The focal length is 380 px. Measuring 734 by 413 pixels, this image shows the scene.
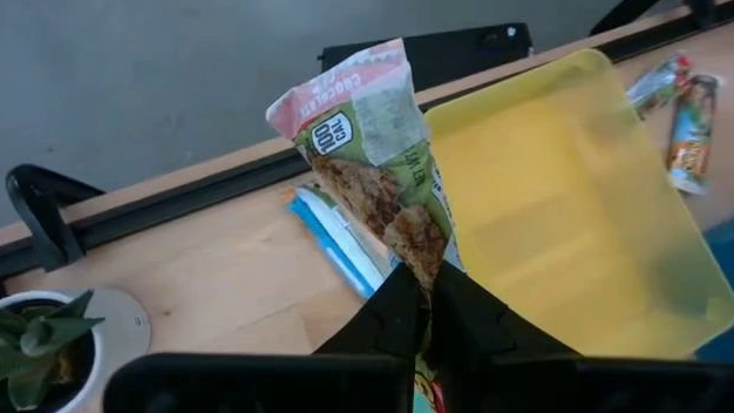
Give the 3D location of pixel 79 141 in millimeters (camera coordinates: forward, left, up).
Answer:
(1099, 835, 188)

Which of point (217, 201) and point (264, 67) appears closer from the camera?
point (217, 201)

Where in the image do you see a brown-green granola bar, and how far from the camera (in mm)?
(374,161), 89 mm

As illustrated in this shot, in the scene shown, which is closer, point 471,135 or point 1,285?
point 1,285

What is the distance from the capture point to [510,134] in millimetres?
368

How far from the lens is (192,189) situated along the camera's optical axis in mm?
294

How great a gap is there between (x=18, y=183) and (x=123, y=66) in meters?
1.12

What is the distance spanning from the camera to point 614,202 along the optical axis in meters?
0.36

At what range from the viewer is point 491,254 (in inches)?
13.52

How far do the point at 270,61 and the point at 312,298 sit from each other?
3.662ft

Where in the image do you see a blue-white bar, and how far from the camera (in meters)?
[333, 236], 0.299 meters

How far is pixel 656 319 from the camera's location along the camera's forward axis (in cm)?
35.7

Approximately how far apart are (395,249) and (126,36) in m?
1.42

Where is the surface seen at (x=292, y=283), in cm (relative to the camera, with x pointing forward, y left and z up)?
(31.0, 6.1, -6.3)

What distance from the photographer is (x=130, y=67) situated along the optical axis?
3.808 ft

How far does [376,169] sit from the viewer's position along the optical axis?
90 mm

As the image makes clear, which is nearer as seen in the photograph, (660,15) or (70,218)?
(70,218)

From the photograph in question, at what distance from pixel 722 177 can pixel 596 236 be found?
17.7 centimetres

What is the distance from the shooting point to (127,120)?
3.716 feet
